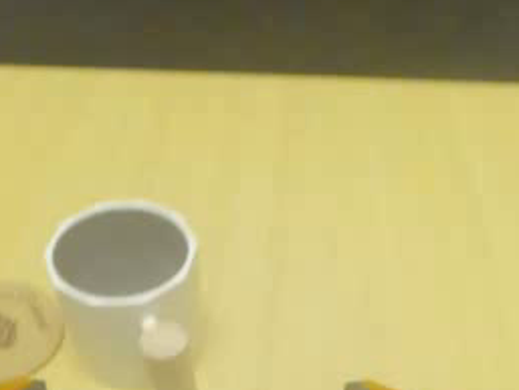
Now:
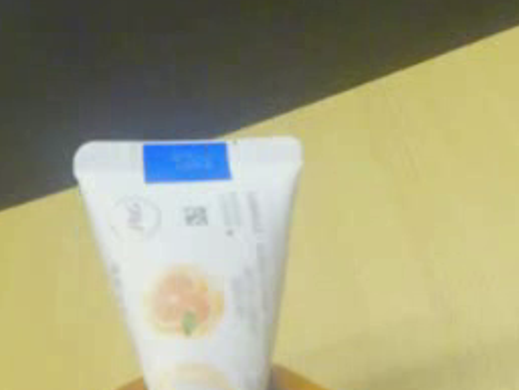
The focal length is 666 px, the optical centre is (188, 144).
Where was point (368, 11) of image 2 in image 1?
[313, 32]
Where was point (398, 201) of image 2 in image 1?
[273, 133]
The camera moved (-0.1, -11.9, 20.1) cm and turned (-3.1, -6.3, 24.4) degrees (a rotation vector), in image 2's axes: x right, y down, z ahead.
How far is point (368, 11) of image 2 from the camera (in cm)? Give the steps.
Match in image 1: (313, 32)
Lens distortion: too large to triangulate
Estimated depth ≈ 46.6 cm
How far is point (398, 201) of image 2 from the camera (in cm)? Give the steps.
Match in image 1: (273, 133)
Lens distortion: too large to triangulate
Estimated depth ≈ 35.8 cm
